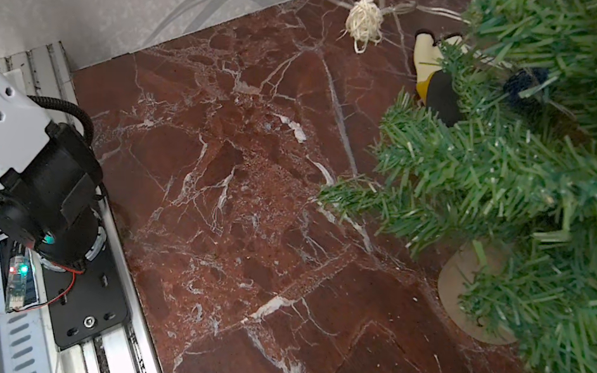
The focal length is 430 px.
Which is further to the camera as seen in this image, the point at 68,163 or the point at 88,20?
the point at 88,20

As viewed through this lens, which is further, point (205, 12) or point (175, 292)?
point (205, 12)

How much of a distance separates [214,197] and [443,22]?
419mm

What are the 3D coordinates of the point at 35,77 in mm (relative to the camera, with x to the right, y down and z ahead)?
(-364, -141, 532)

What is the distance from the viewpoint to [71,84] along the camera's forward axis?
1.744 ft

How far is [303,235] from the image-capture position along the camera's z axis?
451mm

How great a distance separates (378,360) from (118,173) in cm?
32.3

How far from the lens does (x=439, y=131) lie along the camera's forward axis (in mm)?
278

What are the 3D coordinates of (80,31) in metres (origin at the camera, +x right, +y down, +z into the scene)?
(-0.322, -0.213, 0.579)

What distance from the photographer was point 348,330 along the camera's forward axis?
40.5 cm

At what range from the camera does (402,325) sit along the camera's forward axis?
1.363ft

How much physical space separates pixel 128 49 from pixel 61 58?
11.4 cm

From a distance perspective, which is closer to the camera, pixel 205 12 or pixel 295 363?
pixel 295 363

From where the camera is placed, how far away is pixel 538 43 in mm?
233

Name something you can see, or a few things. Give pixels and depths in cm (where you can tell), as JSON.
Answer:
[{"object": "blue ball", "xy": [523, 84], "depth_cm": 25.4}, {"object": "string lights", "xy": [362, 24]}]

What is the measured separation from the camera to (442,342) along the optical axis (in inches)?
16.26

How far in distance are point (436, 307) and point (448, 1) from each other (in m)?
0.453

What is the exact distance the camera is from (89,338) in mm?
360
